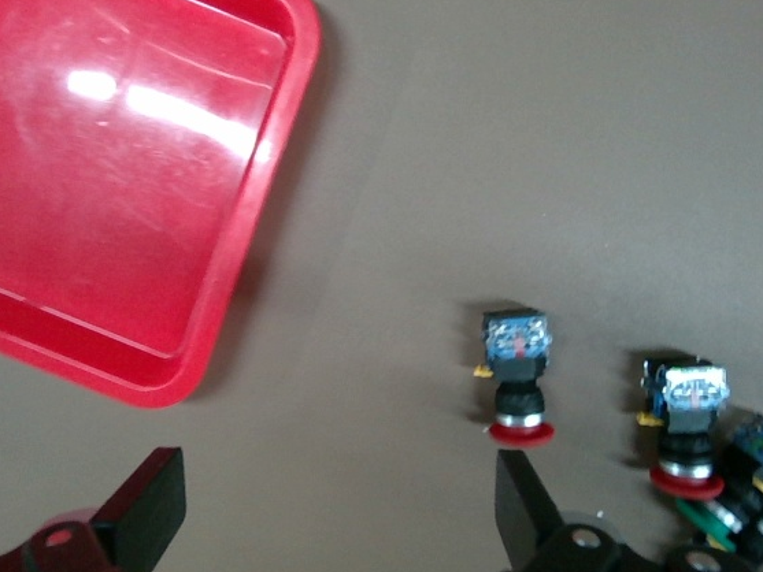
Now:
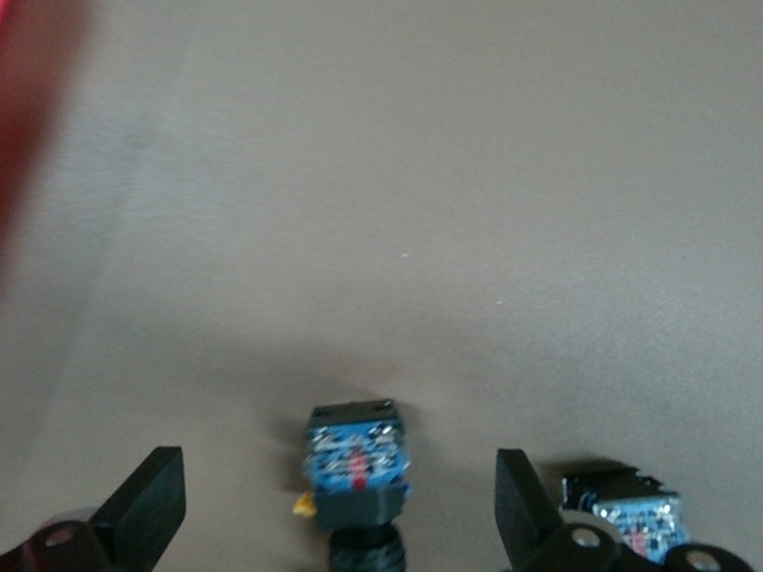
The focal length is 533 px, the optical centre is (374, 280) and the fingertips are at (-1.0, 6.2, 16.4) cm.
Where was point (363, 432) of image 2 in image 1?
[523, 323]
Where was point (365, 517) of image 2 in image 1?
[522, 375]
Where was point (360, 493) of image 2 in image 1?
[521, 360]
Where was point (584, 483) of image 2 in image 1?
[659, 362]
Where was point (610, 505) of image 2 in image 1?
[676, 373]
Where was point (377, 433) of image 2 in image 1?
[531, 324]
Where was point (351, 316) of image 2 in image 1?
[509, 254]
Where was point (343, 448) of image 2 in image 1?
[510, 333]
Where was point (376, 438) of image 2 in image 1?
[531, 327]
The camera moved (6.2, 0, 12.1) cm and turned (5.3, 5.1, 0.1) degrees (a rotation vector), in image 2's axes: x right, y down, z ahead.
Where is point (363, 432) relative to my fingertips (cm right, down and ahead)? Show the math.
Match in image 1: (523, 323)
Lens distortion: small
Corrected for the turn = (523, 323) rotated by (-5.3, -5.1, -0.1) degrees = (474, 372)
Shift in x = 474 − 363 = 111 px
Pixels from centre = 474 − 374 = 100 px
Depth = (focal length × move right − pixels from centre × move ahead) / shift = (533 × 6.2 − 100 × 12.1) / 111 = (3304.6 − 1210) / 111 = 2094.6 / 111 = 18.9 cm
Right of the camera = (x − centre x) × depth / focal length = (363 − 374) × 18.9 / 533 = -0.4 cm
Down from the camera = (y − centre y) × depth / focal length = (432 − 280) × 18.9 / 533 = 5.4 cm
From the fingertips = (right, down, depth) − fingertips = (-0.4, 5.4, 18.9) − (-1.0, 6.2, 16.4) = (0.6, -0.8, 2.5) cm
Between the fingers? no
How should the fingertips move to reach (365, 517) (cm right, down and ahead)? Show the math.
Match in image 1: (522, 375)
Lens distortion: small
Corrected for the turn = (522, 375) rotated by (-5.3, -5.1, -0.1) degrees = (475, 424)
Shift in x = 475 − 365 = 110 px
Pixels from centre = 475 − 374 = 101 px
Depth = (focal length × move right − pixels from centre × move ahead) / shift = (533 × 6.2 − 101 × 12.1) / 110 = (3304.6 − 1222.1) / 110 = 2082.5 / 110 = 18.9 cm
Right of the camera = (x − centre x) × depth / focal length = (365 − 374) × 18.9 / 533 = -0.3 cm
Down from the camera = (y − centre y) × depth / focal length = (517 − 280) × 18.9 / 533 = 8.4 cm
From the fingertips = (right, down, depth) − fingertips = (-0.3, 8.4, 18.9) − (-1.0, 6.2, 16.4) = (0.7, 2.2, 2.5) cm
Between the fingers? no
